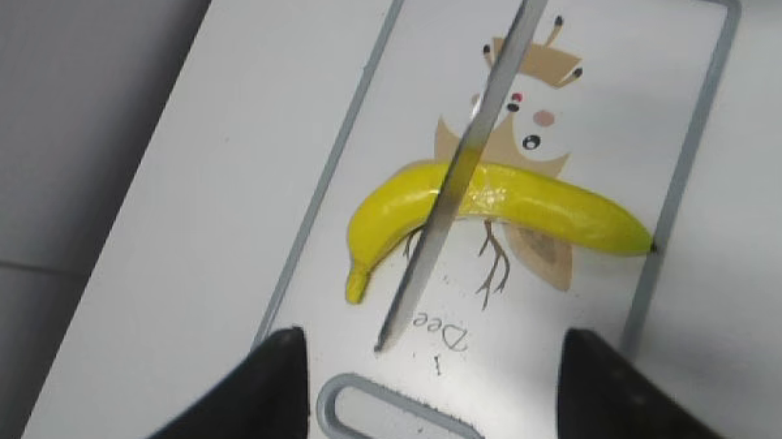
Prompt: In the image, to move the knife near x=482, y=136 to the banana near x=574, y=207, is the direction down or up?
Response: Down.

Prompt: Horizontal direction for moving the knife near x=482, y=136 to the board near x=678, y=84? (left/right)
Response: Right.

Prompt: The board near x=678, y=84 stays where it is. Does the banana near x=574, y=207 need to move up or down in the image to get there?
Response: Up.

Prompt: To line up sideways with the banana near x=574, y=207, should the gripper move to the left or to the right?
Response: Right.

